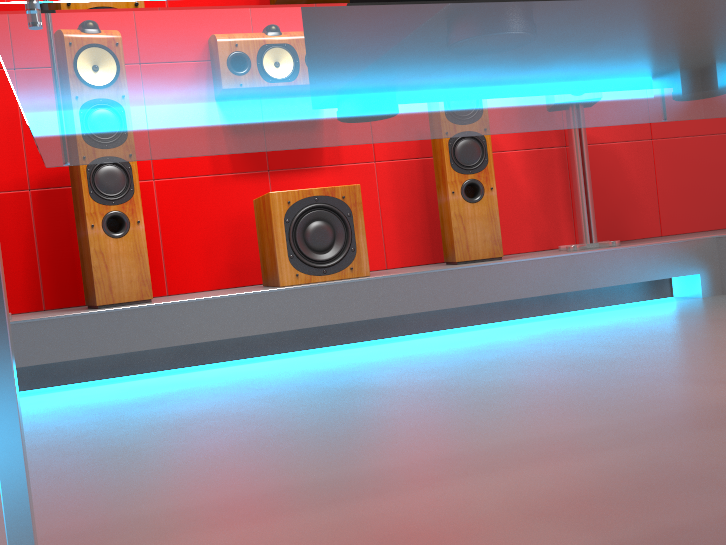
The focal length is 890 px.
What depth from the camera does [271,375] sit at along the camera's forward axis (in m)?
2.77

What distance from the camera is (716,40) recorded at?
0.59 metres

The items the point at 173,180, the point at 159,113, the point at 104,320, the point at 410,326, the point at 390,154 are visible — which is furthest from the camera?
the point at 390,154

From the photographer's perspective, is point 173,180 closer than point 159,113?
No

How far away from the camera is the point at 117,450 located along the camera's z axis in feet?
6.09

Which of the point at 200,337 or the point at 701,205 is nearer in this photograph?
the point at 200,337

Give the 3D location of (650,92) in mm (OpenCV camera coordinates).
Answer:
(263, -164, 808)

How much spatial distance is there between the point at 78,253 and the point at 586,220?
7.11 ft

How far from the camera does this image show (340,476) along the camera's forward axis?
56.4 inches

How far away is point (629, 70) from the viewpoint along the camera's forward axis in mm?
675

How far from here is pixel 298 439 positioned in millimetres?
1759

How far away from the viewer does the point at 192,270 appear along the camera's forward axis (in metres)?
3.85

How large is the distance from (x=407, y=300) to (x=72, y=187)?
1331 millimetres

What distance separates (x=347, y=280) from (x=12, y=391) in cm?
240

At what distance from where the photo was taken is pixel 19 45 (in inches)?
16.5

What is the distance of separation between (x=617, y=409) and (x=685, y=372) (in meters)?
0.40

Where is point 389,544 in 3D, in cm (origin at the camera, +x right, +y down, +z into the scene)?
(3, 33, 108)

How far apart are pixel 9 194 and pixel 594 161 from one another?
8.96ft

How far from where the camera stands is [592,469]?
1305 millimetres

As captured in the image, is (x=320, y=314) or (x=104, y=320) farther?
(x=320, y=314)

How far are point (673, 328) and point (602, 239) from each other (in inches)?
66.5

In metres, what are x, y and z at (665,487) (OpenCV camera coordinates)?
(0.40, 0.29, 1.18)

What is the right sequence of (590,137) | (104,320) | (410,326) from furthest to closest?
(590,137)
(410,326)
(104,320)
